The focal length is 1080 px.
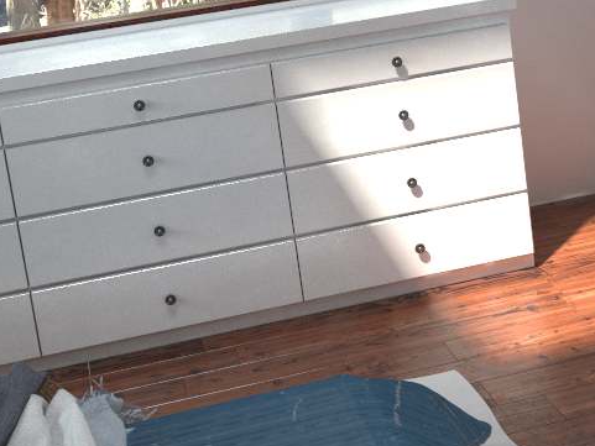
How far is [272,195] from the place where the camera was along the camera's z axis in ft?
10.6

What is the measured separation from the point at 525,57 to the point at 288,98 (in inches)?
44.9

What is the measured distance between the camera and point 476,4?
3193 millimetres

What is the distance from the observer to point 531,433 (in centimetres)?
257

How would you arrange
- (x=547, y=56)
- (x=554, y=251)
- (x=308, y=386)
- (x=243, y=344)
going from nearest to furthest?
(x=308, y=386) < (x=243, y=344) < (x=554, y=251) < (x=547, y=56)

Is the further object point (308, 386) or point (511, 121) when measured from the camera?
point (511, 121)

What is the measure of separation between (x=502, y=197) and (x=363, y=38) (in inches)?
26.8

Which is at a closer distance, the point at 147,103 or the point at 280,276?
the point at 147,103

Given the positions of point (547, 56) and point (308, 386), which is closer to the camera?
point (308, 386)

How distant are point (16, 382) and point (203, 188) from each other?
1.12 m

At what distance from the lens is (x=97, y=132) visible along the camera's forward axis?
10.2 ft

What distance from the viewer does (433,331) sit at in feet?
10.4

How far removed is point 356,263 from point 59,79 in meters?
1.05

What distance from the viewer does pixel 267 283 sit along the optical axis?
10.9 feet

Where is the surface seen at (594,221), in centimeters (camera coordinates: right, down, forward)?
(104, -1, 382)

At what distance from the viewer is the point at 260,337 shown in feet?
10.8

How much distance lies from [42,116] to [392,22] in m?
1.05

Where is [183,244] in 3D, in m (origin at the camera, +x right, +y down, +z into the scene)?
(-0.33, 0.06, 3.23)

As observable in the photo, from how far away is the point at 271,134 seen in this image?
10.5 ft

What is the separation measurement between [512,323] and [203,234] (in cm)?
93

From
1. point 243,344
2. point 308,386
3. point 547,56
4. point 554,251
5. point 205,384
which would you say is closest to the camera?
point 308,386

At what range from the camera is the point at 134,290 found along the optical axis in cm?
324

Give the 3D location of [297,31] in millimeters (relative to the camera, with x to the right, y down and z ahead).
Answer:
(-1, -557, 3115)
